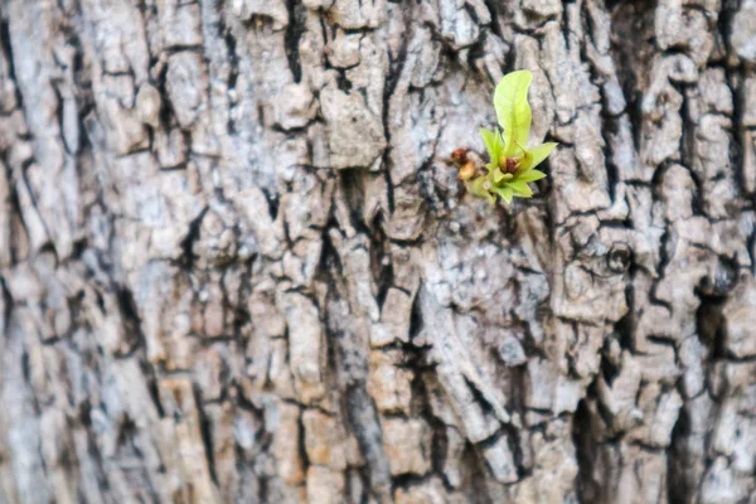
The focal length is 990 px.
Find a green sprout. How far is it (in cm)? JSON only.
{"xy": [509, 145], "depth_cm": 30.2}
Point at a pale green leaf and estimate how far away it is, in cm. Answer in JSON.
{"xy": [513, 108], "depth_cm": 29.9}
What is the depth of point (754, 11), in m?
0.31
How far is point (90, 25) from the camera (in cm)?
34.1
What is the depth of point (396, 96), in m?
0.31
